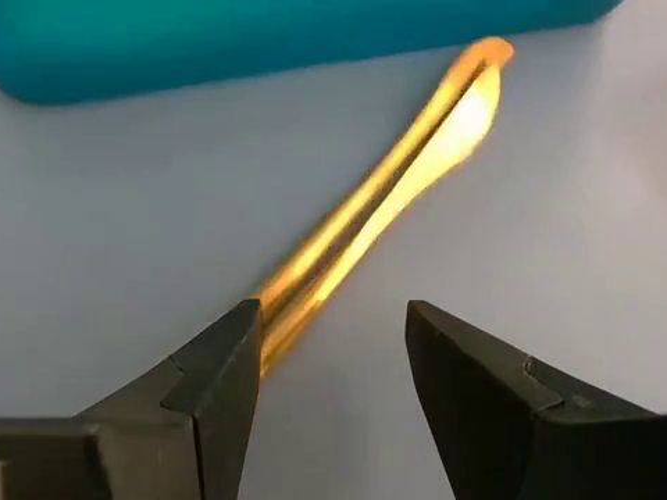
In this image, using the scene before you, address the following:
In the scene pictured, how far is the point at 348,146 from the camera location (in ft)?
0.48

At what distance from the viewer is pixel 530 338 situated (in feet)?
0.45

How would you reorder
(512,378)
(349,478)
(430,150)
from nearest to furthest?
(512,378), (349,478), (430,150)

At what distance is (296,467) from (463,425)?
48 millimetres

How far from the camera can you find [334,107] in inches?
5.91

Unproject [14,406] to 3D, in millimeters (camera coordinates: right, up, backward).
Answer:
(-76, -37, -102)

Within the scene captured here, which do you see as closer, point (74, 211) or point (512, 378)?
point (512, 378)

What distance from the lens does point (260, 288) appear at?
0.398ft

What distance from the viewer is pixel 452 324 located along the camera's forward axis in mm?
94

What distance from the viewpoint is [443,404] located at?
9.0 cm

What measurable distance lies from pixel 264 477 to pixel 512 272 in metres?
0.09

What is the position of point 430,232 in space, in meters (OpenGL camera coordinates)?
(0.030, 0.005, -0.143)

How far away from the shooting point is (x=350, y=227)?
5.26 inches

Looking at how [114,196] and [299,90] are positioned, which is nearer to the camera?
[114,196]

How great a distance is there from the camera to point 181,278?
0.12 metres

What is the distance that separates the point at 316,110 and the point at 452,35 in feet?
0.19

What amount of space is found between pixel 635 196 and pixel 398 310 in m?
0.10
